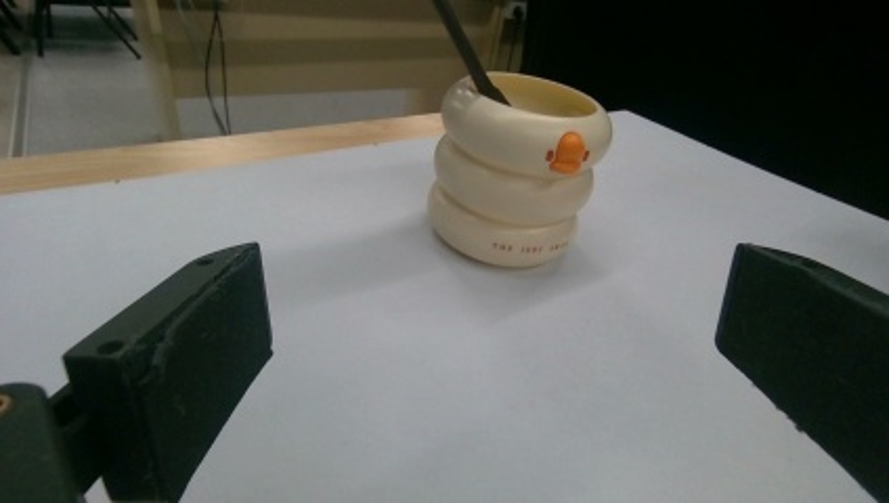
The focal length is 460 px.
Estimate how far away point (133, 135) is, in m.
1.833
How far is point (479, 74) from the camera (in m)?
0.242
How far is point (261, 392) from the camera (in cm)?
19.7
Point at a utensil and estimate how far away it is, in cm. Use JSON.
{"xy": [468, 51], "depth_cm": 23.4}
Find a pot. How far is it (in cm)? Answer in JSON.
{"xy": [518, 175], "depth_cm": 25.4}
